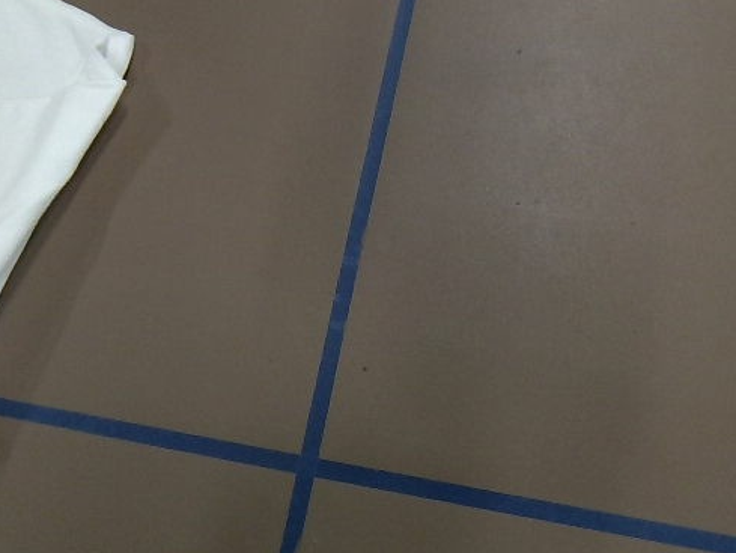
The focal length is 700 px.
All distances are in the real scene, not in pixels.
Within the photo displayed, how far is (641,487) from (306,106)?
292 mm

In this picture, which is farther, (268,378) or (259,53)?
(259,53)

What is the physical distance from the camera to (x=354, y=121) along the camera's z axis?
42.7 centimetres

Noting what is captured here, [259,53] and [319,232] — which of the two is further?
[259,53]

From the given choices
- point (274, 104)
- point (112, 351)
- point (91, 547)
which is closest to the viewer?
point (91, 547)

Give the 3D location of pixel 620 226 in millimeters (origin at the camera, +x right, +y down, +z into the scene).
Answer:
(145, -29, 393)

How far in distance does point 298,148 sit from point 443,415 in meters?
0.181

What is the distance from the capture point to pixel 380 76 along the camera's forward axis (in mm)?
432

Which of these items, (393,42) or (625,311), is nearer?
(625,311)

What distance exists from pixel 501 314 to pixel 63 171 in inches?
10.71

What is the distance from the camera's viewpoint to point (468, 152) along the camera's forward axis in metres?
0.414

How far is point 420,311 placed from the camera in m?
0.393

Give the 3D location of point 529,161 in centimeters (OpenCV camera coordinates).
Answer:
(9.5, -6.8, 40.8)

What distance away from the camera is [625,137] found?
0.406 m

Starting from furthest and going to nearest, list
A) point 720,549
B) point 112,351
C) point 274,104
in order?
point 274,104 > point 112,351 > point 720,549

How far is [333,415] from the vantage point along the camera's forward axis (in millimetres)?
384

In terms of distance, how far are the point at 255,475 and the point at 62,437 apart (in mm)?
112

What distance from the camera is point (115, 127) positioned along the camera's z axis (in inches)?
17.44

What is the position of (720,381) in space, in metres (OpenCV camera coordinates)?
(0.190, 0.057, 0.366)

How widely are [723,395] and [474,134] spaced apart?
20.2 cm

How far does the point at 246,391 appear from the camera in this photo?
1.287ft

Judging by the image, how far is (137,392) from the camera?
399mm

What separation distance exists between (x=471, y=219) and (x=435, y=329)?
68 millimetres
